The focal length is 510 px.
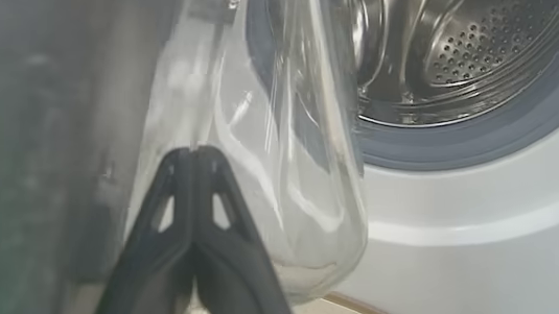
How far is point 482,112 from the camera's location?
50.5cm

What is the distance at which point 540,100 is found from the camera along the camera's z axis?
1.575 ft

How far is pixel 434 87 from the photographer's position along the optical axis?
1.691 feet

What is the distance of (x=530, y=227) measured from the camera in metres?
0.53

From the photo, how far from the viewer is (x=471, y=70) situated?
500mm

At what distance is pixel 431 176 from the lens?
1.783 ft

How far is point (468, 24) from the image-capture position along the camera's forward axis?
0.48m

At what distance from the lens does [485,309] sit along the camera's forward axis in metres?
0.59

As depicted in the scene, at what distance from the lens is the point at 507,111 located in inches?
19.48
